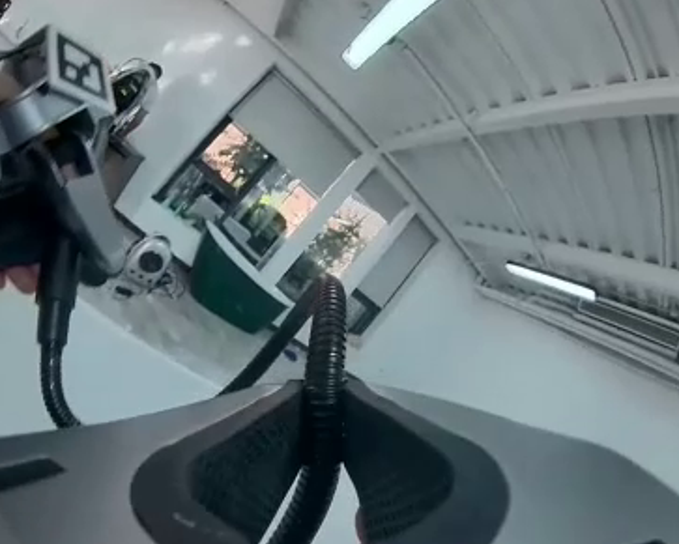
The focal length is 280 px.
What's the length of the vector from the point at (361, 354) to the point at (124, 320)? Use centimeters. 335cm.
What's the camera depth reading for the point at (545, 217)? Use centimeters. 253cm.
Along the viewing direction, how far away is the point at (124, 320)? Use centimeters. 159cm.
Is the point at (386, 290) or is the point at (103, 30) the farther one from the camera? The point at (386, 290).
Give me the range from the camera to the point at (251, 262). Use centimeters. 355cm.
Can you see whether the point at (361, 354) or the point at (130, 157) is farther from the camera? The point at (361, 354).
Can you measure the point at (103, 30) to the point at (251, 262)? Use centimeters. 342cm.
